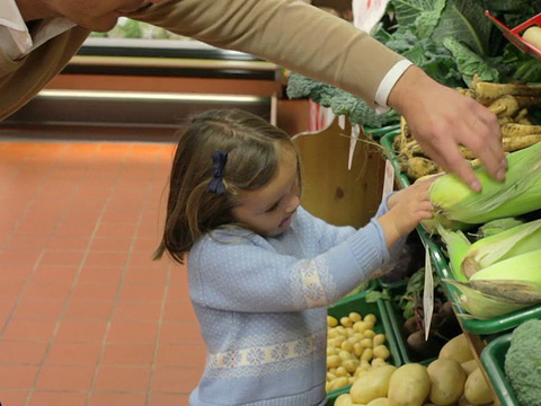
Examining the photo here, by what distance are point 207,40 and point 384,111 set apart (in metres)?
0.43

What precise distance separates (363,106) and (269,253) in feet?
2.14

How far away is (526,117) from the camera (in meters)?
1.96

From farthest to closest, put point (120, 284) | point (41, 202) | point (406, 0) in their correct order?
point (41, 202), point (120, 284), point (406, 0)

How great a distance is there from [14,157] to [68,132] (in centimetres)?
65

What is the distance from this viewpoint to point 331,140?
3.22 m

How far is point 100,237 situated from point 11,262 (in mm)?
513

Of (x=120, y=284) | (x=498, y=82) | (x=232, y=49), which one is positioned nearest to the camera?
(x=232, y=49)

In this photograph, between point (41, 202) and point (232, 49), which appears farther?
point (41, 202)

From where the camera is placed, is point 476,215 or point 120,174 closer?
point 476,215

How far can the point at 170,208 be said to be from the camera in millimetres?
2123

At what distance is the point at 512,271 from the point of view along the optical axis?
139 centimetres

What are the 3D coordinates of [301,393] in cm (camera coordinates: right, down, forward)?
(8, 48, 211)

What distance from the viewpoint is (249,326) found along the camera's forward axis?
2.04m

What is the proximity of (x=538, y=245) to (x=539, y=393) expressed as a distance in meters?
0.37

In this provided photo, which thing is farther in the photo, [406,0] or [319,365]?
[406,0]

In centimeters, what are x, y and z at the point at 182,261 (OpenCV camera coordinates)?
(-22, 15, 215)

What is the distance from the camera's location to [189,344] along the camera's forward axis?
3.77 meters

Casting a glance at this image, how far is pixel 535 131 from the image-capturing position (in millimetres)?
1832

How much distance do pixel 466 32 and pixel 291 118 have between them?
3.50 meters

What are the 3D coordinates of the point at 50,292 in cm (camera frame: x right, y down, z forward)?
(-107, 44, 417)

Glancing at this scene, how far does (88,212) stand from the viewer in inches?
199

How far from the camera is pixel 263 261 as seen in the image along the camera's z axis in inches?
75.1
